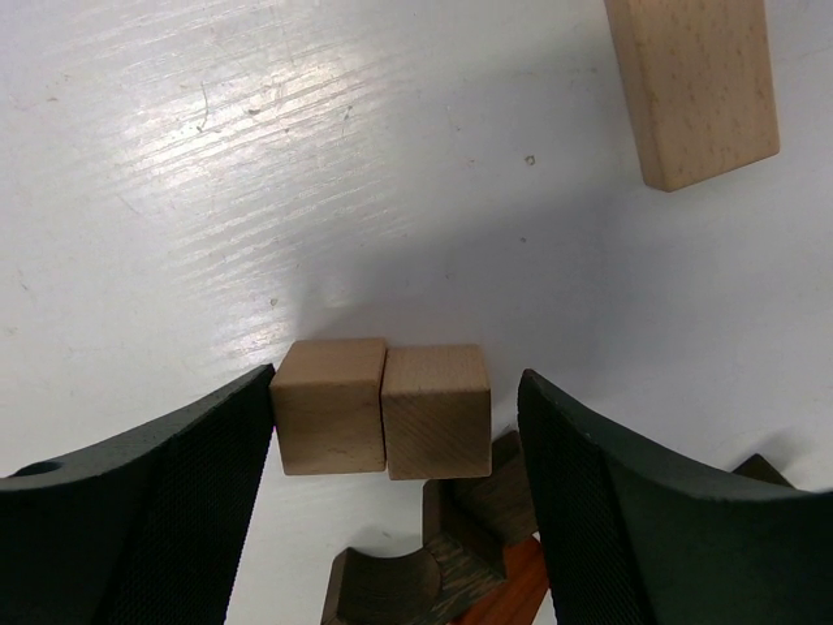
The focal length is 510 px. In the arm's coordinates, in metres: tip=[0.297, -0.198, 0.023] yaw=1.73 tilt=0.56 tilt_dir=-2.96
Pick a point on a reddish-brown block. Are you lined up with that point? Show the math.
Reddish-brown block: at (521, 591)
Spot straight below the gripper: (394, 376)
Gap right in the image ≈ 0.045 m
Gap up in the image ≈ -0.087 m
Image right, in the arm's axes = (cos(yaw), sin(yaw)) = (cos(1.73), sin(1.73)) = (-0.159, 0.987)
Image up, in the arm's axes = (-sin(yaw), cos(yaw)) = (-0.987, -0.159)
Move = gap right · image right + gap up · image up = 0.045 · (-0.159, 0.987) + (-0.087) · (-0.987, -0.159) = (0.079, 0.058) m
Target = tip + move = (0.297, -0.198) + (0.079, 0.058) = (0.376, -0.140) m
Length of the move = √(0.079² + 0.058²) = 0.098 m
Lined up (within 0.02 m)? 0.098 ≥ 0.02, so no
